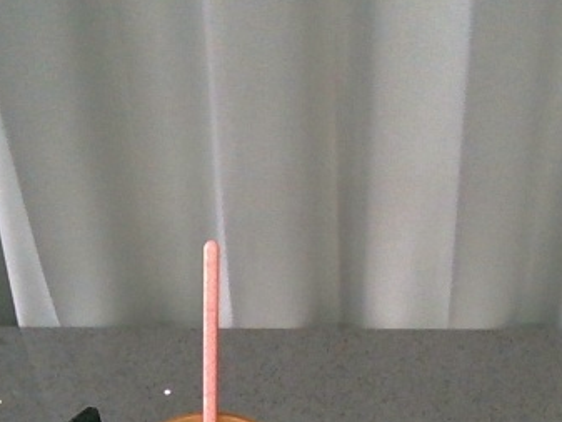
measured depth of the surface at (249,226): 590 millimetres
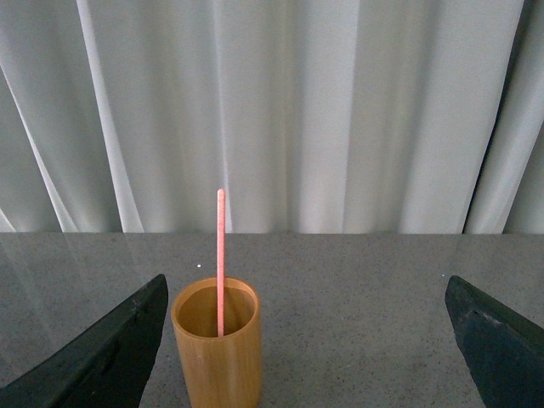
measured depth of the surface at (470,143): 548 millimetres
